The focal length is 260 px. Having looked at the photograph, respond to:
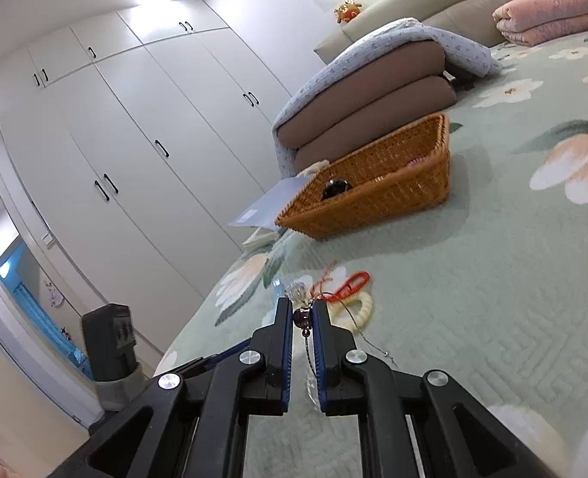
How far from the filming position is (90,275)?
91.7 centimetres

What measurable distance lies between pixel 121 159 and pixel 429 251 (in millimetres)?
1414

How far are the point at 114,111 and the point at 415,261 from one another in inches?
62.87

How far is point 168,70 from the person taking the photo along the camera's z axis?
136.3cm

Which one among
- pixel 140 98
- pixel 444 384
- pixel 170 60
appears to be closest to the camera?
pixel 444 384

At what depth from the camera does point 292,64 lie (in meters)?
1.902

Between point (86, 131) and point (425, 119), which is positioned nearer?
point (425, 119)

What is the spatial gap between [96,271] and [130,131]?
0.766m

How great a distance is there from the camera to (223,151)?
1.541 metres

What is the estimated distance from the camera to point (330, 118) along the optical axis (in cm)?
77.4

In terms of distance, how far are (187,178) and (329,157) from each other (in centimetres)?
87.4

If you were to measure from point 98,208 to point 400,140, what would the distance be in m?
1.264

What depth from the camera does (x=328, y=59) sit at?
159.0 centimetres

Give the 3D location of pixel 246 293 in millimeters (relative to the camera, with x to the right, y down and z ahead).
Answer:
(-85, 97, 455)

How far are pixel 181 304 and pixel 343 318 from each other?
1148 mm

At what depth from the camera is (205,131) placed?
4.871 ft

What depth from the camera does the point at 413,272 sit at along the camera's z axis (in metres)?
0.224

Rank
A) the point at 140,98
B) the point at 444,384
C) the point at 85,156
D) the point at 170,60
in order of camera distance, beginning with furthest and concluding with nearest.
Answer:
the point at 170,60, the point at 140,98, the point at 85,156, the point at 444,384

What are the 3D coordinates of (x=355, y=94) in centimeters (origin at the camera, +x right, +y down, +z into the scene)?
(18.2, -43.4, 69.0)

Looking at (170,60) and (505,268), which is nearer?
(505,268)

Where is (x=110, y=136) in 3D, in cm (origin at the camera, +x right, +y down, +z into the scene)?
(-97.8, -54.1, 107.1)

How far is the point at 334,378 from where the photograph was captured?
7.0 centimetres

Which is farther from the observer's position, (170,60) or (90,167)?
(170,60)
